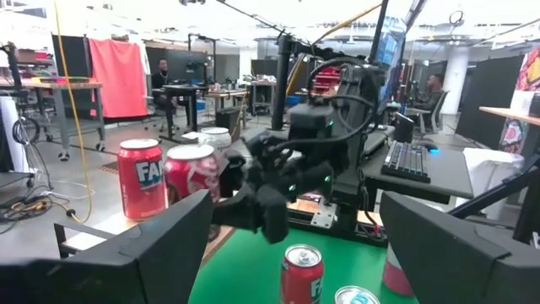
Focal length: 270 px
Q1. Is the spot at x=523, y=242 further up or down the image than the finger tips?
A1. down

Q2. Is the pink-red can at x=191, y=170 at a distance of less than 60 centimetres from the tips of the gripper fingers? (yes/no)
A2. yes

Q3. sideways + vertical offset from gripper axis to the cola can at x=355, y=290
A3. 3.6 inches right, then 8.4 inches down

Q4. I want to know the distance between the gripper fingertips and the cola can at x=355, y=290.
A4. approximately 11.1 inches

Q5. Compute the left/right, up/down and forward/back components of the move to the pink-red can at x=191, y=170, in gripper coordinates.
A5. 4.5 inches left, then 3.3 inches down, then 9.0 inches forward

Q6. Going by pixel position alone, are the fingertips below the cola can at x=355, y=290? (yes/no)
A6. no

